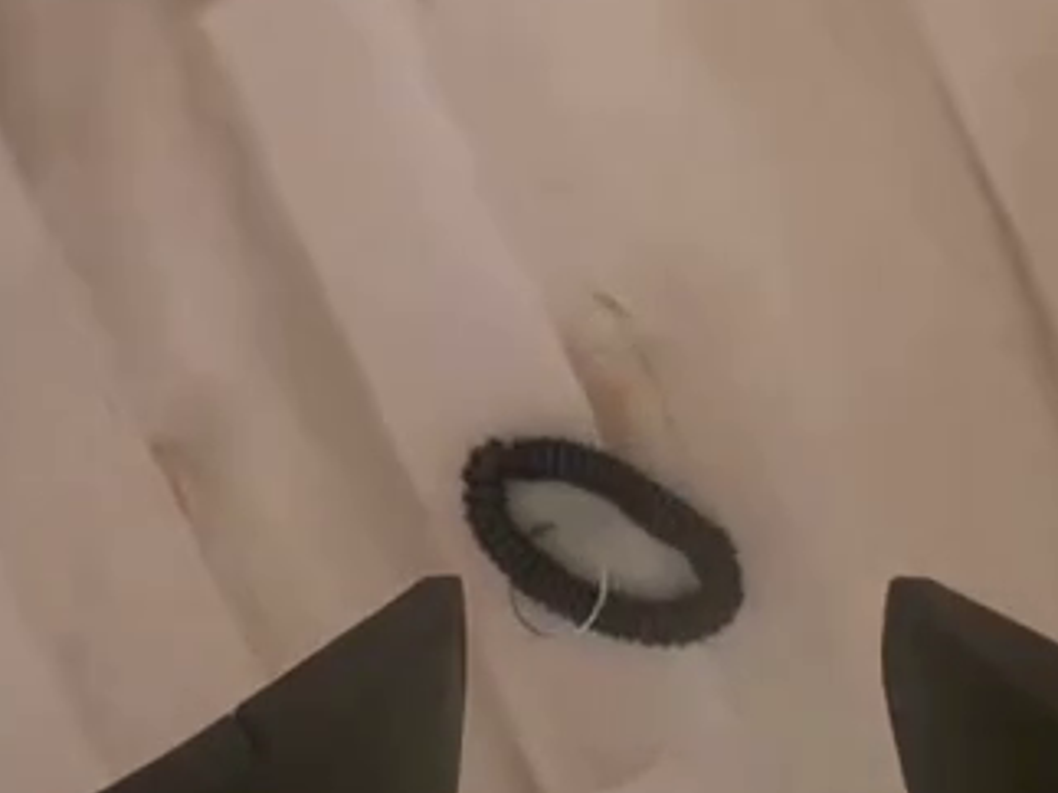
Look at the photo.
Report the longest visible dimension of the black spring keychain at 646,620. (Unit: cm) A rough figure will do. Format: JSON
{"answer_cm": 7}
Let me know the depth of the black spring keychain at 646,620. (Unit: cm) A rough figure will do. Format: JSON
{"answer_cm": 24}
